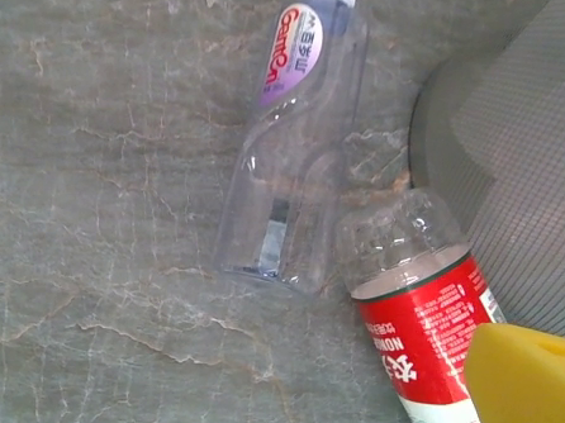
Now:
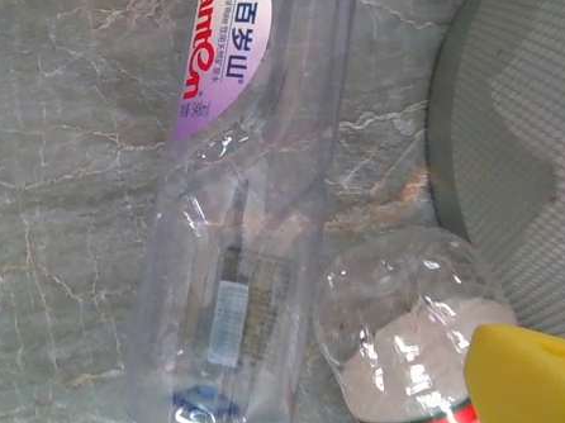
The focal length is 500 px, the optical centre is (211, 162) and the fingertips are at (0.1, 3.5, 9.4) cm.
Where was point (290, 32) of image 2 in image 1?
[331, 52]
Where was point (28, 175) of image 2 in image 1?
[152, 131]
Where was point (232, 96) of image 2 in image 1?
[298, 80]
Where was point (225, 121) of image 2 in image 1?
[293, 92]
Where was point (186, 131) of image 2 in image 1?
[268, 98]
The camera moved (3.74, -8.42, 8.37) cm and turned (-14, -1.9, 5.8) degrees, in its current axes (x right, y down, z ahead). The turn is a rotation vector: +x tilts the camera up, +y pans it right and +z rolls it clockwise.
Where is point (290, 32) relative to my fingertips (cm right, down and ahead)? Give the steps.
In image 1: (331, 52)
Lens distortion: small
Without the rotation = (331, 52) rotated by (14, 1.9, -5.8) degrees = (341, -102)
Parallax in y = -102 - 32 = -134 px
Pixels from centre = -102 - 162 = -264 px
Depth = (focal length * move down - pixels from centre * move ahead) / parallax = (500 * (-8.42) - (-264) * 8.37) / (-134) = (-4210 - (-2209.68)) / (-134) = -2000.32 / (-134) = 14.9 cm
Right of the camera = (x - centre x) * depth / focal length = (290 - 211) * 14.9 / 500 = 2.4 cm
Down from the camera = (y - centre y) * depth / focal length = (32 - 162) * 14.9 / 500 = -3.9 cm
Offset = (right, down, depth) - fingertips = (2.4, -3.9, 14.9) - (0.1, 3.5, 9.4) = (2.3, -7.4, 5.5) cm
Would closing now pinch that exact spot? no
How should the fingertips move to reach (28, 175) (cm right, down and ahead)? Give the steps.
In image 1: (152, 131)
Lens distortion: small
Without the rotation = (152, 131) rotated by (14, 1.9, -5.8) degrees = (157, 10)
Parallax in y = 10 - 175 = -165 px
Pixels from centre = 10 - 162 = -152 px
Depth = (focal length * move down - pixels from centre * move ahead) / parallax = (500 * (-8.42) - (-152) * 8.37) / (-165) = (-4210 - (-1272.24)) / (-165) = -2937.76 / (-165) = 17.8 cm
Right of the camera = (x - centre x) * depth / focal length = (28 - 211) * 17.8 / 500 = -6.5 cm
Down from the camera = (y - centre y) * depth / focal length = (175 - 162) * 17.8 / 500 = 0.5 cm
Offset = (right, down, depth) - fingertips = (-6.5, 0.5, 17.8) - (0.1, 3.5, 9.4) = (-6.6, -3.0, 8.4) cm
Would closing now pinch that exact spot? no
